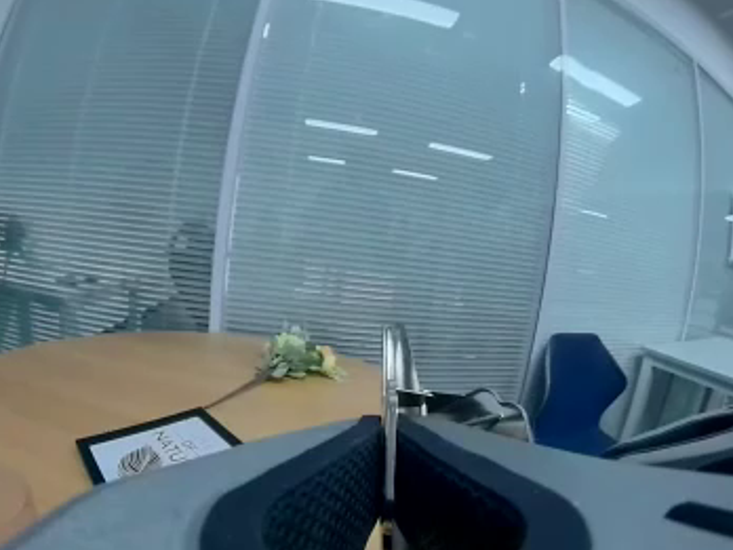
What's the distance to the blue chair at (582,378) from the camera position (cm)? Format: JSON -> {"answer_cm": 101.4}
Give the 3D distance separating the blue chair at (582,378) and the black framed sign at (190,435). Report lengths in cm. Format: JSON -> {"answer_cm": 123.5}
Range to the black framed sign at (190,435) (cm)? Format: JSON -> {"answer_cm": 39.2}
